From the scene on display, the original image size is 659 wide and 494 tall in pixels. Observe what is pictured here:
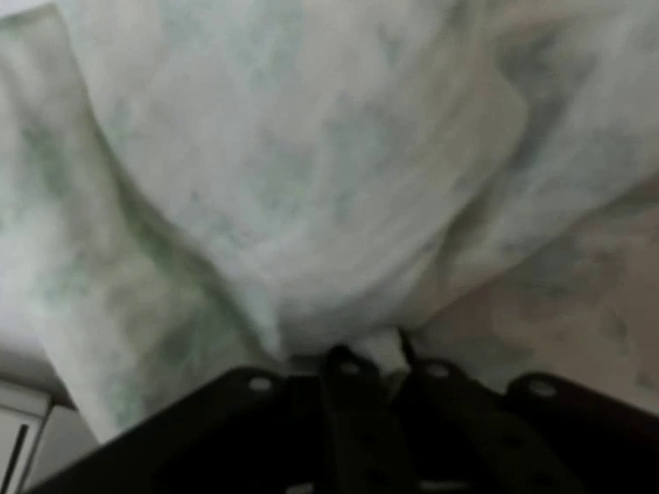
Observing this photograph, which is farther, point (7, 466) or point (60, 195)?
point (7, 466)

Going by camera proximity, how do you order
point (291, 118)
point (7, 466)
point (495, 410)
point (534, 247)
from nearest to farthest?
point (495, 410), point (291, 118), point (534, 247), point (7, 466)

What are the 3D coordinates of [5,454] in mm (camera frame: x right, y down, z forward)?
(-100, 65, 185)

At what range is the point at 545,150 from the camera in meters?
0.145

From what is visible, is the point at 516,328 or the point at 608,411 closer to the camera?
the point at 608,411

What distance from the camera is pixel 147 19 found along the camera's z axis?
0.123 metres

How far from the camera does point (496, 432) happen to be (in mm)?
103

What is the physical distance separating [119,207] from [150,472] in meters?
0.068

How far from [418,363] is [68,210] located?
8.2 cm

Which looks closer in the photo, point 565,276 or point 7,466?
point 565,276

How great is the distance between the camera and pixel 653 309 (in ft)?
0.618

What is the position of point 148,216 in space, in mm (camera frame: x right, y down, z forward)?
(-41, -7, 143)

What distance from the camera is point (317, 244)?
0.140 m

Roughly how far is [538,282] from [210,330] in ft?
0.270

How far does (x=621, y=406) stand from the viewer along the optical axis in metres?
0.123

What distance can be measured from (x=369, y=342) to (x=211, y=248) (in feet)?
0.135

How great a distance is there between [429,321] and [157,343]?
0.216 ft

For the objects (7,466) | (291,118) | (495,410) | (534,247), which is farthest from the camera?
(7,466)

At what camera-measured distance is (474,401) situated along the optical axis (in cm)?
11.9

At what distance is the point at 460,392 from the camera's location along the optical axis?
0.123 meters

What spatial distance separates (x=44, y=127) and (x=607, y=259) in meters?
0.136

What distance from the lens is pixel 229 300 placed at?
14.9 cm

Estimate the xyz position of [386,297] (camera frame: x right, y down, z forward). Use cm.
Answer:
(1.2, 1.1, 14.5)
